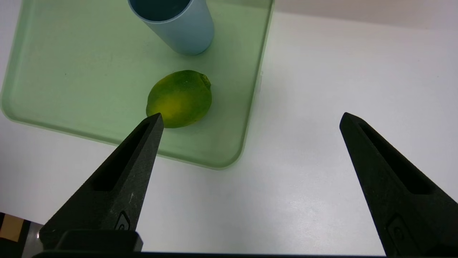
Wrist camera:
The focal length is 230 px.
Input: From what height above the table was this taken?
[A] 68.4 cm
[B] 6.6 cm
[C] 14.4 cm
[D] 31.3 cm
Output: D
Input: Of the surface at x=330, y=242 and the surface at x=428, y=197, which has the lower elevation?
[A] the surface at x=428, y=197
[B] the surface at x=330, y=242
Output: B
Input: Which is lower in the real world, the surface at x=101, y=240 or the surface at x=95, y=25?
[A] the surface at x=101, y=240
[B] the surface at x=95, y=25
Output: B
